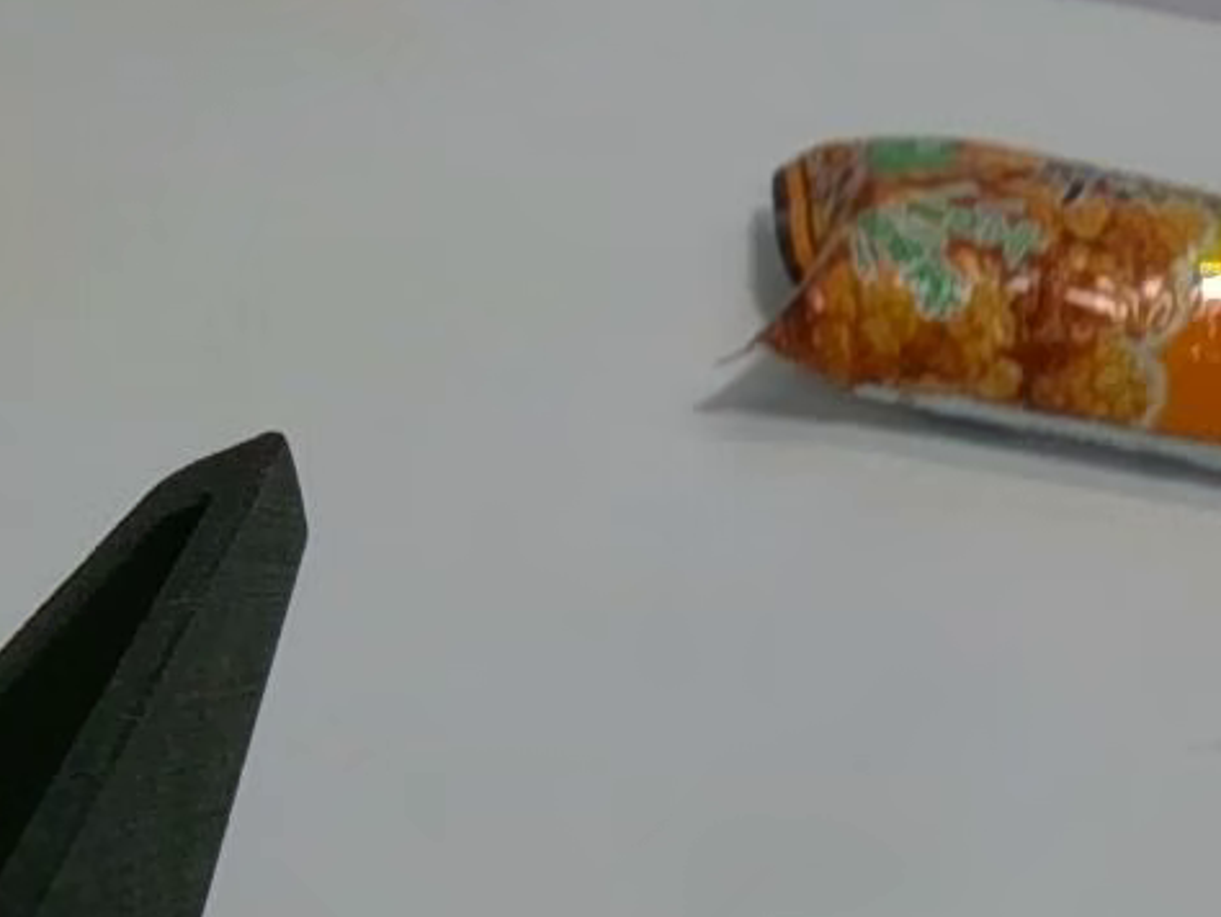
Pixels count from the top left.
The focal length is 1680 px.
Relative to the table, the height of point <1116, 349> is 1.2 in.
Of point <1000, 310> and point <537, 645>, point <1000, 310> is higher.
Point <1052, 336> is 1.2 in above the table.
